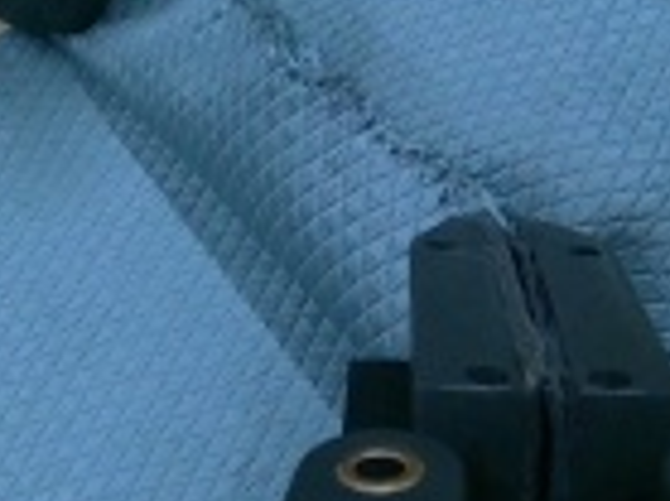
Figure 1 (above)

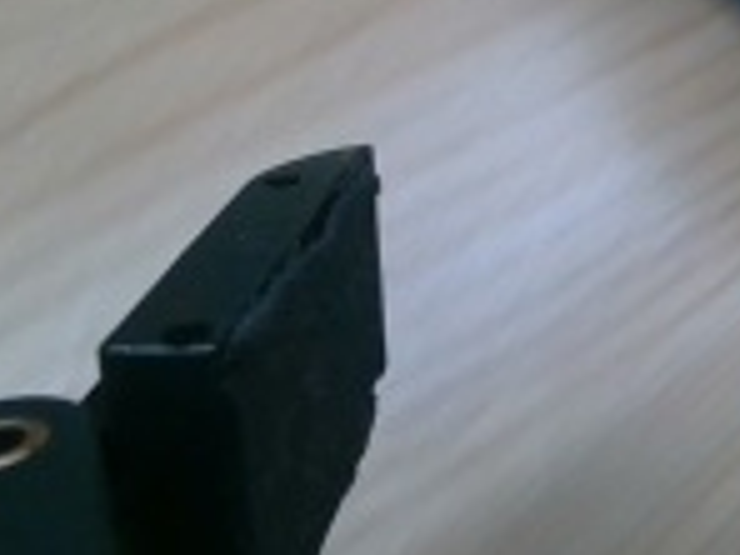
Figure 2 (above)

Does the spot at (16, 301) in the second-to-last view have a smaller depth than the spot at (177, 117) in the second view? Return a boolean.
True
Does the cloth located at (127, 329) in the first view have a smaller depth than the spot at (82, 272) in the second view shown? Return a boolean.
True
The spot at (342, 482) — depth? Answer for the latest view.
9.0 cm.
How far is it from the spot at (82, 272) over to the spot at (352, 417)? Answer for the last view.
7.2 cm.
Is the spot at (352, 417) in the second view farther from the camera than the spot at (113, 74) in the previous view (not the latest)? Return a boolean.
False
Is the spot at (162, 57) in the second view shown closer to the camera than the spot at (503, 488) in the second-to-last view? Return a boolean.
False
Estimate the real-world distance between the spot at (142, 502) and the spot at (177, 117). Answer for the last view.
9.7 cm.
